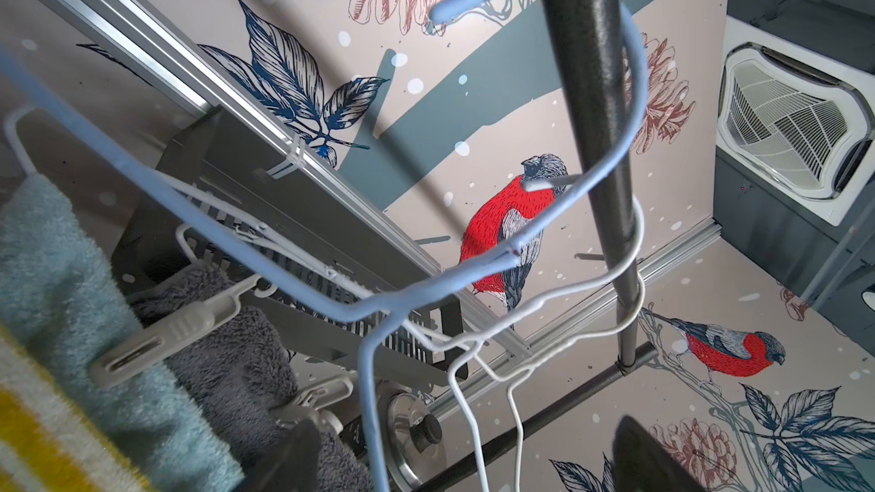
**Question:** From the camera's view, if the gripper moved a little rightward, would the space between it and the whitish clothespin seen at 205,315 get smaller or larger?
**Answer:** larger

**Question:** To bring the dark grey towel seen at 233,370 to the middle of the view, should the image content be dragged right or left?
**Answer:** right

